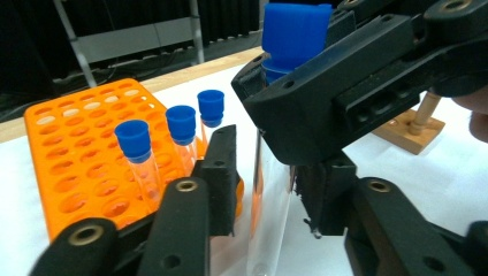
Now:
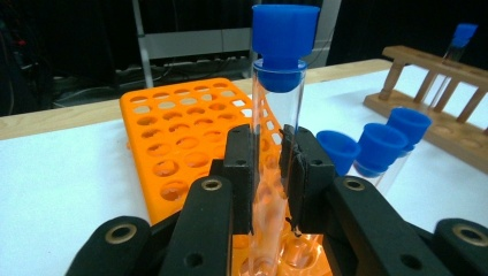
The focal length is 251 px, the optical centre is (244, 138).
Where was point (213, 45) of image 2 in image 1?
[154, 39]
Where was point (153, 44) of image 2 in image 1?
[90, 46]
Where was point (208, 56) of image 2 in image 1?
[154, 52]
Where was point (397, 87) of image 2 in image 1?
hidden
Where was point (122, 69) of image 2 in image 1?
[62, 77]
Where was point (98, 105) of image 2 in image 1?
[16, 121]
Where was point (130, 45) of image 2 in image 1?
[66, 51]
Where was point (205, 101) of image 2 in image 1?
[109, 104]
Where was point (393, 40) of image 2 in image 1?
hidden
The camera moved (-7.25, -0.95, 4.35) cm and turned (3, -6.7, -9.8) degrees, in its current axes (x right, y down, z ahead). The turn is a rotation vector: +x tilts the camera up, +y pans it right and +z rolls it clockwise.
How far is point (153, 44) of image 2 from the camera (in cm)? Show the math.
Same point in image 1: (90, 46)
Lens distortion: small
Corrected for the turn = (90, 46) rotated by (-3, 6.7, 9.8) degrees = (145, 45)
Parallax in x = 145 − 153 = -8 px, too small to triangulate
Estimated depth ≈ 150.9 cm
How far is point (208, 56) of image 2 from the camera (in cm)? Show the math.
Same point in image 1: (154, 52)
Lens distortion: small
Corrected for the turn = (154, 52) rotated by (-3, 6.7, 9.8) degrees = (201, 58)
Parallax in x = 201 − 208 = -7 px, too small to triangulate
Estimated depth ≈ 217.4 cm
